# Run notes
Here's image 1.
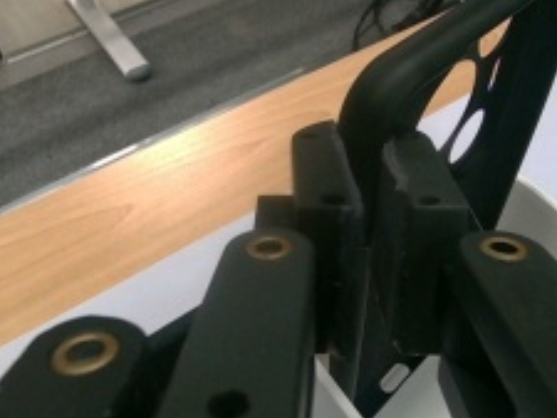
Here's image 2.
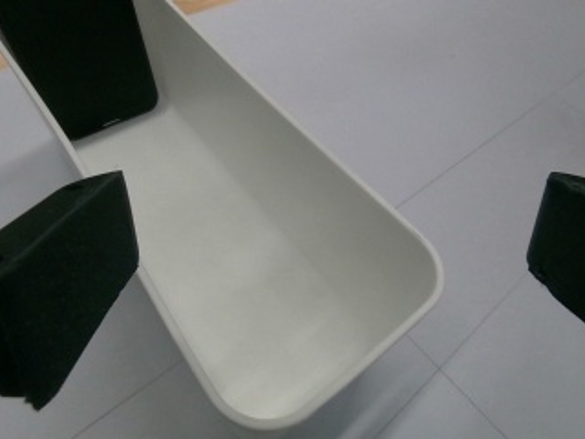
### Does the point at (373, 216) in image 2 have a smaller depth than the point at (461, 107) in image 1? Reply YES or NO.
YES

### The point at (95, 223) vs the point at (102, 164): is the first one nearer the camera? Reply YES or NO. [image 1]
YES

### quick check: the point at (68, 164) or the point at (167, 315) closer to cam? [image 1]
point at (167, 315)

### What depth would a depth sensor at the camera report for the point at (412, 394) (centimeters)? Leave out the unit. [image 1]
22.1

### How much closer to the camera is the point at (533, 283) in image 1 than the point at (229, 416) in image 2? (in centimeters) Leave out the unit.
4.4

